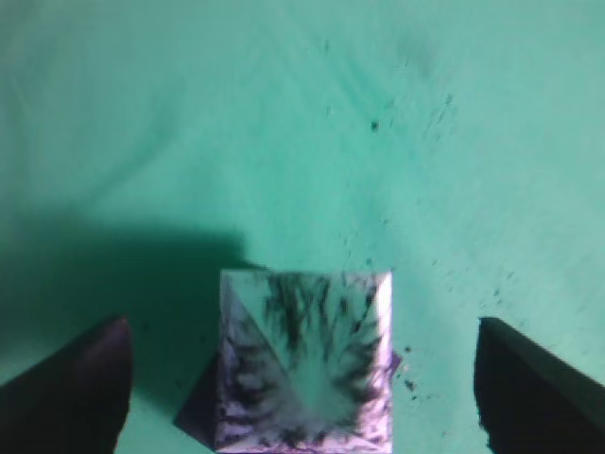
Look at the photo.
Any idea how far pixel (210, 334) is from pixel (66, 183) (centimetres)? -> 10.4 centimetres.
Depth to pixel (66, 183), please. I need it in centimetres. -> 23.3 centimetres.
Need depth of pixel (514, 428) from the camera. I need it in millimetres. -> 99 millimetres.
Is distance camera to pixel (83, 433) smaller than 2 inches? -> No.
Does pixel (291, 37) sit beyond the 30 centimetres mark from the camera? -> No.
